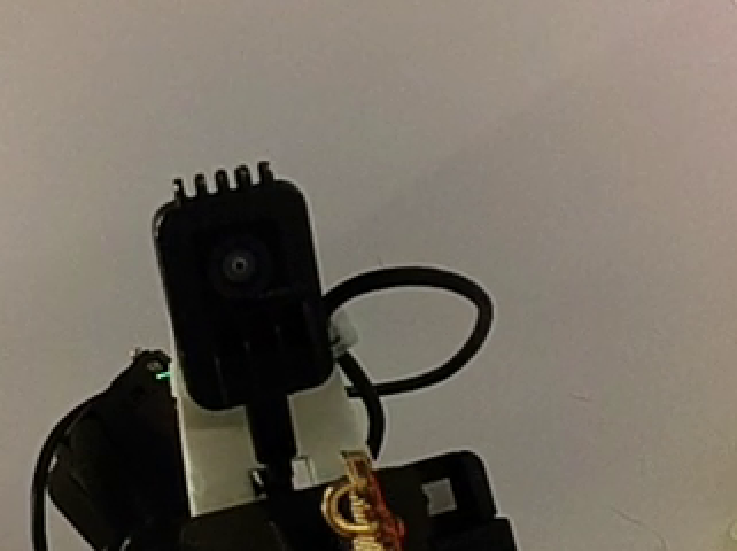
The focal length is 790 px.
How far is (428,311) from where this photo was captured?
602mm

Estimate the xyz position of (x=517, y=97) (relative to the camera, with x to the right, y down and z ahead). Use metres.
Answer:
(0.120, -0.145, 0.623)

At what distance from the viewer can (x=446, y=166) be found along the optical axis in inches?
24.14

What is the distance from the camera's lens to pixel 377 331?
0.598 m

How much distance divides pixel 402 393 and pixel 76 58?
0.374 m

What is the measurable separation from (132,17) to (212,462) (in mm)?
506

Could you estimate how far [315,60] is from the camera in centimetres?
61.1

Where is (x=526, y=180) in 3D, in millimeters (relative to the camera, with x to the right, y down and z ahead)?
(125, -77, 619)

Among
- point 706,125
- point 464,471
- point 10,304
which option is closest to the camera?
point 464,471

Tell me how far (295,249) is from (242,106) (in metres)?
0.450

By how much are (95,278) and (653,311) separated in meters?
0.447

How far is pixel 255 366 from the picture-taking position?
0.181m

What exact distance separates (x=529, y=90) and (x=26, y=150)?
0.407 m

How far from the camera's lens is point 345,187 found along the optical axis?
0.606m

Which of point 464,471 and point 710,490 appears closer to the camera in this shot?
point 464,471

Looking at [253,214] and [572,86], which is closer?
[253,214]

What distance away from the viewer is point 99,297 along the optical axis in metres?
0.586

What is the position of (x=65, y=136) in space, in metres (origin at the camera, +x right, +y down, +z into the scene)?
(-0.240, -0.113, 0.592)

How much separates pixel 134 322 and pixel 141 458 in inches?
13.93

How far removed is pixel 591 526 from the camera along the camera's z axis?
60.2 centimetres

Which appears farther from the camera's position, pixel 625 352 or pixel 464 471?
pixel 625 352

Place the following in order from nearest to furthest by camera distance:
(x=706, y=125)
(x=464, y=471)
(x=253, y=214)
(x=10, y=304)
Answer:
(x=253, y=214)
(x=464, y=471)
(x=10, y=304)
(x=706, y=125)

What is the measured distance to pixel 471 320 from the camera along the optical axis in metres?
0.603
